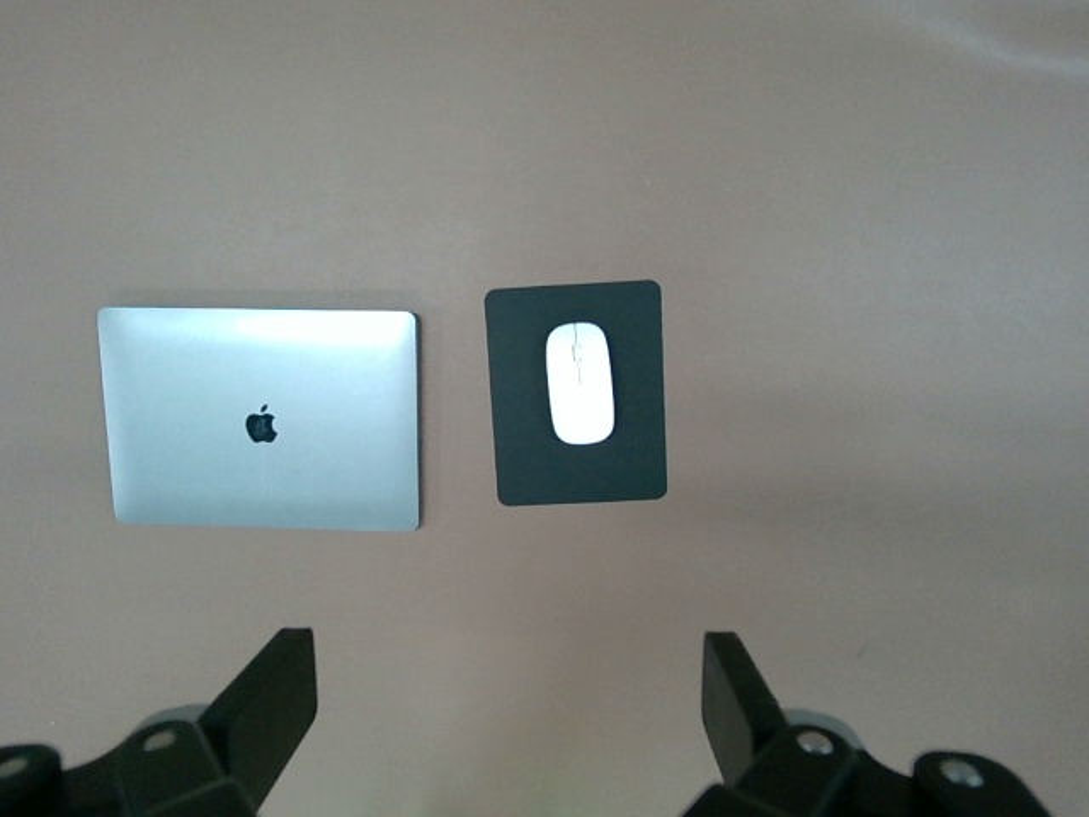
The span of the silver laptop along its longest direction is 305 mm.
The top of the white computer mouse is 29 mm above the table.
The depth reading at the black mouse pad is 641 mm.
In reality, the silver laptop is 209 mm wide.
